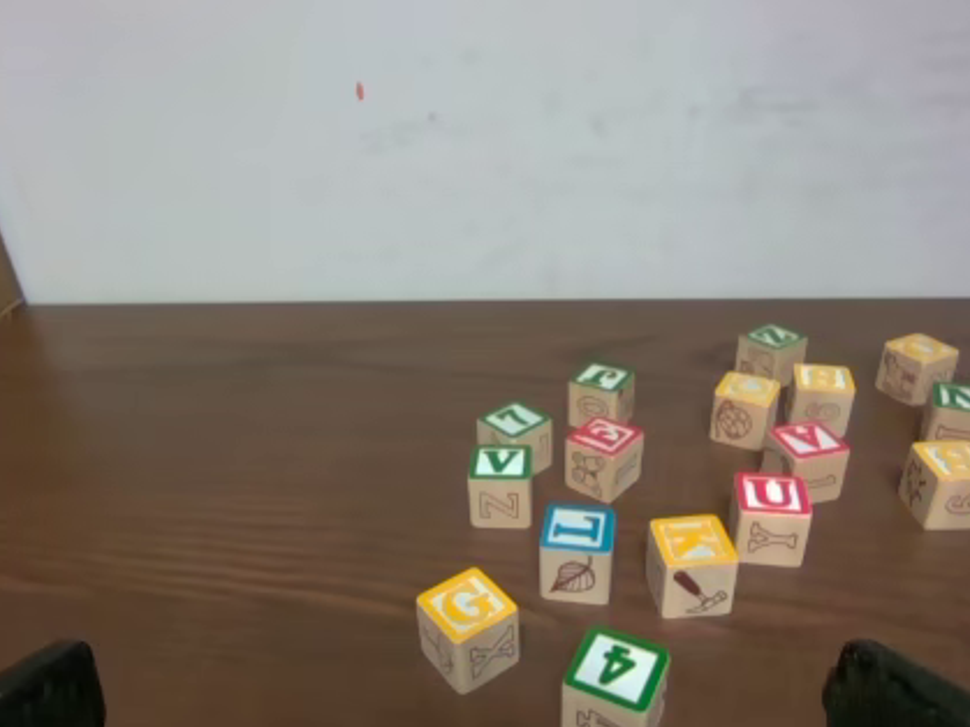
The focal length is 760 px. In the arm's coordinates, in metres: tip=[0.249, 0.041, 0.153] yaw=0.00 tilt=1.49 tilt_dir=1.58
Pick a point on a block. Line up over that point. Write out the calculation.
Block: pixel (614, 702)
Spot straight below the gripper: below the image
Gap right in the image: about 0.045 m
Gap up in the image: about 0.101 m
Image right, in the arm's axes = (cos(yaw), sin(yaw)) = (cos(0.00), sin(0.00)) = (1.000, 0.000)
Image up, in the arm's axes = (-sin(yaw), cos(yaw)) = (0.000, 1.000)
Move = gap right * image right + gap up * image up = 0.045 * (1.000, 0.000) + 0.101 * (0.000, 1.000) = (0.045, 0.101) m
New position = tip + move = (0.249, 0.041) + (0.045, 0.101) = (0.294, 0.142) m
Length of the move = sqrt(0.045^2 + 0.101^2) = 0.111 m
Lined up to begin with (within 0.02 m)? 0.111 >= 0.02, so no
